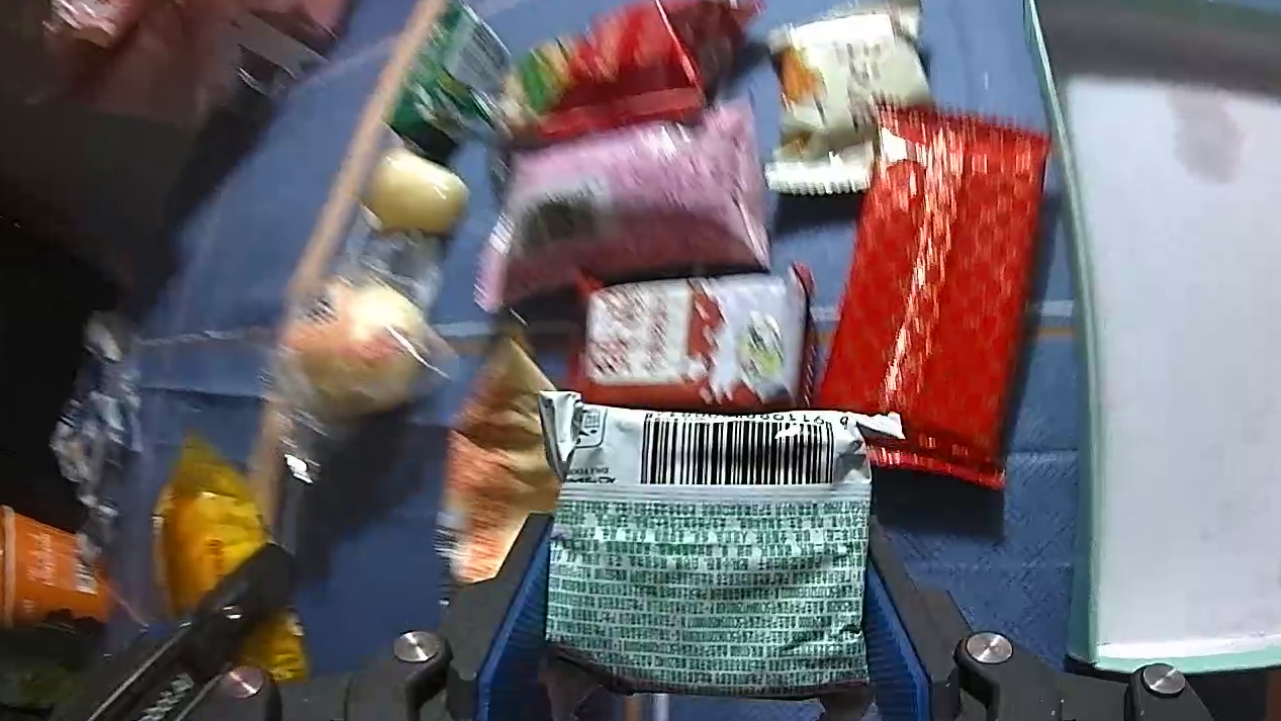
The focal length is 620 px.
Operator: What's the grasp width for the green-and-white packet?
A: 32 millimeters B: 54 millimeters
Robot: B
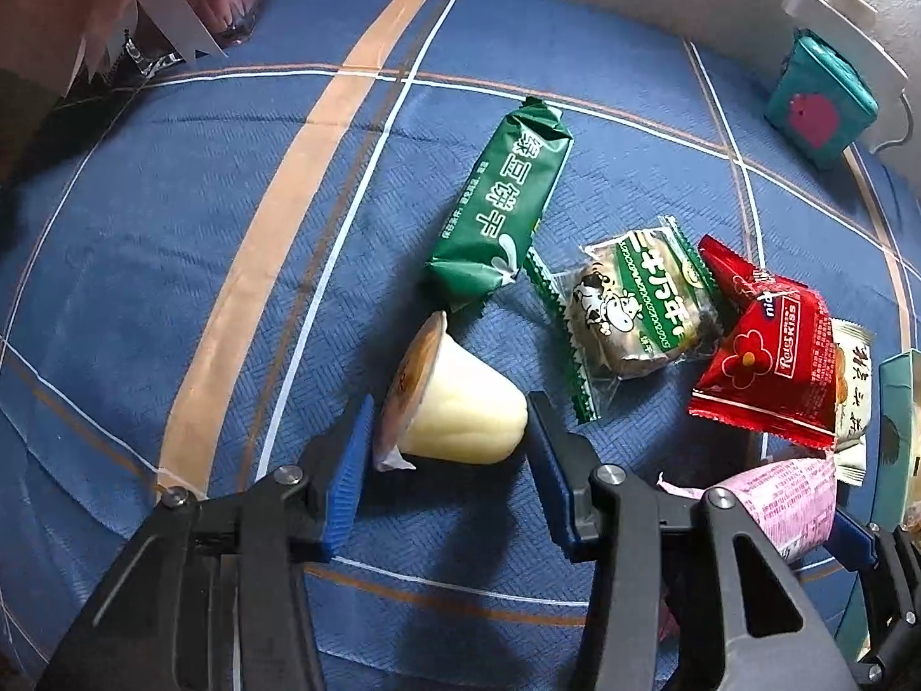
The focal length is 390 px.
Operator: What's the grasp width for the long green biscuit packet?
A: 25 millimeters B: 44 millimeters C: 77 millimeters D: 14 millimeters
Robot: A
